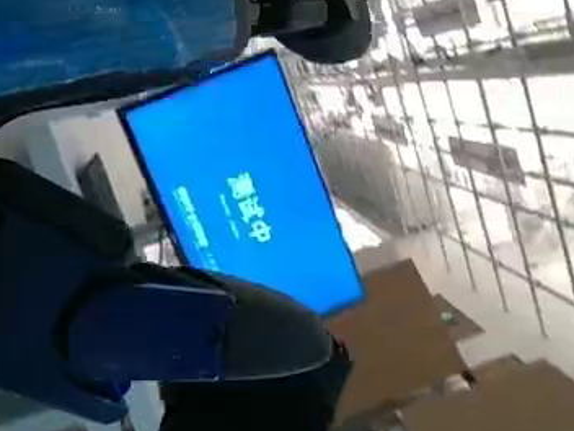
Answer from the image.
Q: is pixel x=219, y=196 further away than 260 cm from cam
(Y/N)
A: N
Q: Can you tell how far pixel x=459, y=170 is from the camera? Use centimeters.
A: 507
Q: What distance is pixel x=222, y=248 from the camera at? Use centimeters.
A: 134
Q: Give the depth of pixel x=191, y=214 relative to the camera. Use centimeters.
A: 131
Q: Need the closer of pixel x=454, y=423 and pixel x=393, y=382 to the camera.
A: pixel x=454, y=423
